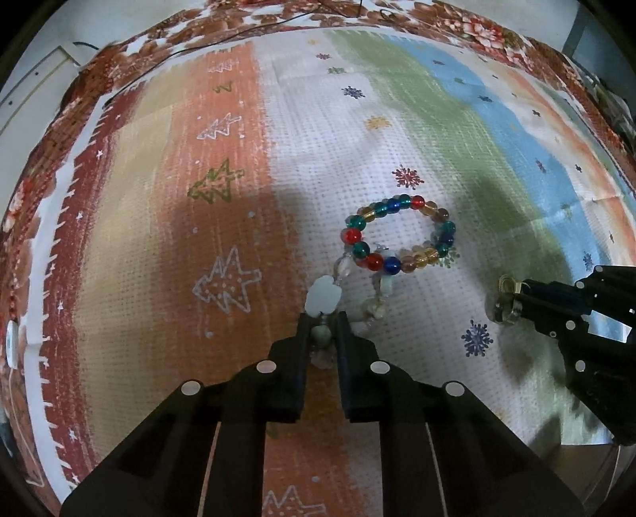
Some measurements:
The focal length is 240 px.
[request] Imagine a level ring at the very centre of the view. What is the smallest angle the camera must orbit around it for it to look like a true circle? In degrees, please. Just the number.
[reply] 22
